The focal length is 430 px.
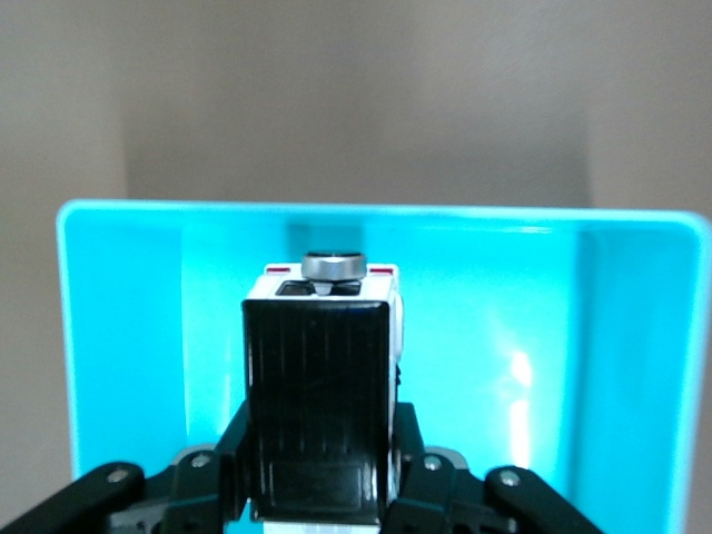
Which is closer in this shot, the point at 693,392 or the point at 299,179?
the point at 693,392

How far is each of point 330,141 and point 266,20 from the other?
0.317 feet

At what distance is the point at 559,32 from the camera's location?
281mm

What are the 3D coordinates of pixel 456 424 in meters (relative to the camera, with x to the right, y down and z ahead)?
(0.073, 0.116, 0.321)

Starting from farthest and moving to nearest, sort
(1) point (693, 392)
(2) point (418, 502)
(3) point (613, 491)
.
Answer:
1. (3) point (613, 491)
2. (1) point (693, 392)
3. (2) point (418, 502)

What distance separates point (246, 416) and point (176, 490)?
0.04 meters

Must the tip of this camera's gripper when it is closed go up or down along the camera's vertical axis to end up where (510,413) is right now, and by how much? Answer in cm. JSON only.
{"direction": "down", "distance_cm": 4.7}

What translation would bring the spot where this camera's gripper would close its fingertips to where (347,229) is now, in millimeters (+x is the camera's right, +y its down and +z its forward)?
(3, -88, 147)

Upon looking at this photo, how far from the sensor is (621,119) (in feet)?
0.92

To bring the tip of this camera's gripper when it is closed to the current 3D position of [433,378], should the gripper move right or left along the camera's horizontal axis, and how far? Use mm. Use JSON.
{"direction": "right", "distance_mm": 66}

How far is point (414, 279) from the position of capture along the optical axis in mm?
313

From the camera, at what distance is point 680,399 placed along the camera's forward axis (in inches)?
8.20

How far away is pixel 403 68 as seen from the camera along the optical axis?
294 mm

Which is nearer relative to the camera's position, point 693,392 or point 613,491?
point 693,392

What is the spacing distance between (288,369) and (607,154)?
268 mm

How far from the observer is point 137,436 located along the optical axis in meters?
0.29

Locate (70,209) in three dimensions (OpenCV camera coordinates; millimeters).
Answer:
(-157, -32, 232)

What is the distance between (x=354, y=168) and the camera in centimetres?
30.5

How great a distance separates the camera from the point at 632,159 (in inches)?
11.06

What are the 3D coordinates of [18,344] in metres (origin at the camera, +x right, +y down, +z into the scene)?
(-0.291, 0.065, 0.364)

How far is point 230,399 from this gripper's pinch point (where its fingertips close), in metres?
0.20

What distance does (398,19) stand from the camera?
292mm

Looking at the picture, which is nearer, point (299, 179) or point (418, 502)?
point (418, 502)

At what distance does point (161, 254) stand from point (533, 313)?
0.27m

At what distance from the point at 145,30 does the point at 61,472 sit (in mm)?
374

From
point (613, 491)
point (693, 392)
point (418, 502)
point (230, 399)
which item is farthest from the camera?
point (230, 399)

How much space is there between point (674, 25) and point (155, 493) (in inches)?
14.49
